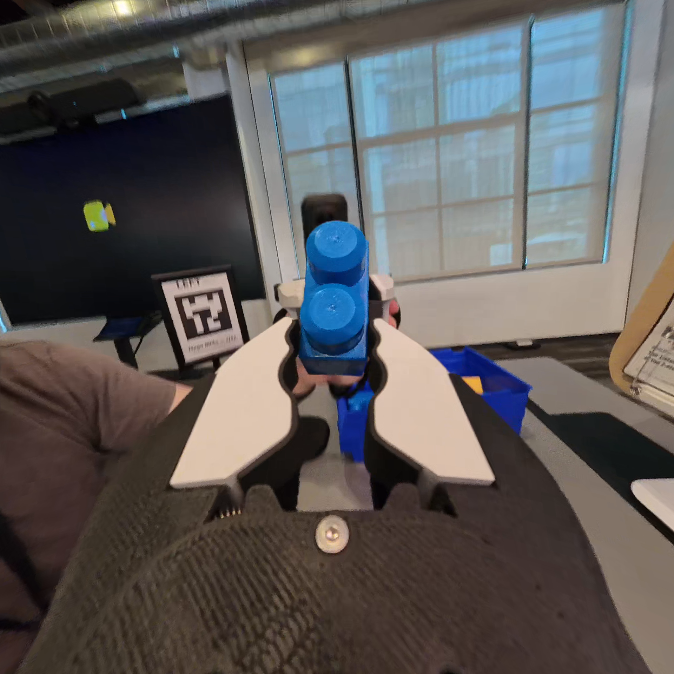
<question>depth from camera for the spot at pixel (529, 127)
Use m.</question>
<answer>2.523</answer>
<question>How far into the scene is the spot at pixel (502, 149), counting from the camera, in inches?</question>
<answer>101.7</answer>
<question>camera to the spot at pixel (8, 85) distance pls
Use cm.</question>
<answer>211.2</answer>
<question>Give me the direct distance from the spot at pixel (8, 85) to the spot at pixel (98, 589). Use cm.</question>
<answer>371.3</answer>
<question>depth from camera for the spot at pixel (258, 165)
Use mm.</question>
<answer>2591</answer>
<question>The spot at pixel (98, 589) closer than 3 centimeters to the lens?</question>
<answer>Nope.</answer>
